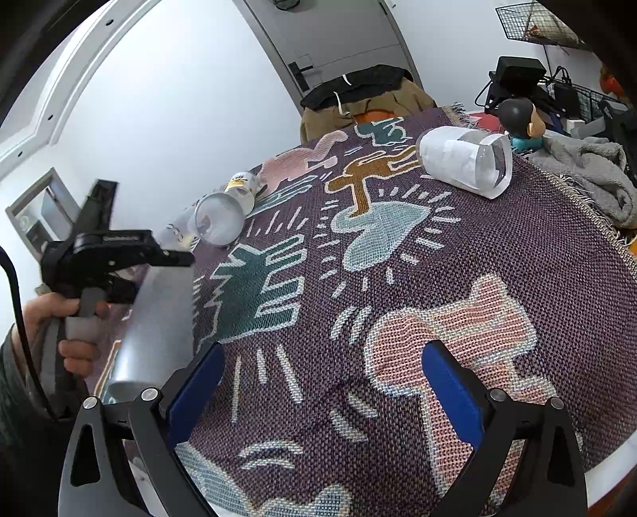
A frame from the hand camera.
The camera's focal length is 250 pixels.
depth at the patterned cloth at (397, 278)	18.7 cm.
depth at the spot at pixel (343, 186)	34.6 cm.
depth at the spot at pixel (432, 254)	18.6 cm.
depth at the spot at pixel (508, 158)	18.2 cm.
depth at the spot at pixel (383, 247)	22.2 cm.
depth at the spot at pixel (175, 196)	183.6 cm.
